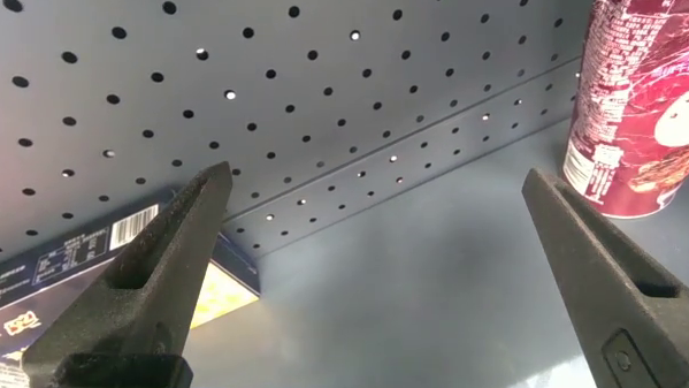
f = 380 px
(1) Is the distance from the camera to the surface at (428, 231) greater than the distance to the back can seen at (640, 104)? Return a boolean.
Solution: True
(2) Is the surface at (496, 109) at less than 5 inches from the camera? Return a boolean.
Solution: False
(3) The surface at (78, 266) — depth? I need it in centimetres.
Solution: 21
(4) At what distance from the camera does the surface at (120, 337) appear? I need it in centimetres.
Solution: 7
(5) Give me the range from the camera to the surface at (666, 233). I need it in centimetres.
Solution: 23
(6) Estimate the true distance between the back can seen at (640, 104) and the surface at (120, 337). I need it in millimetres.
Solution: 224
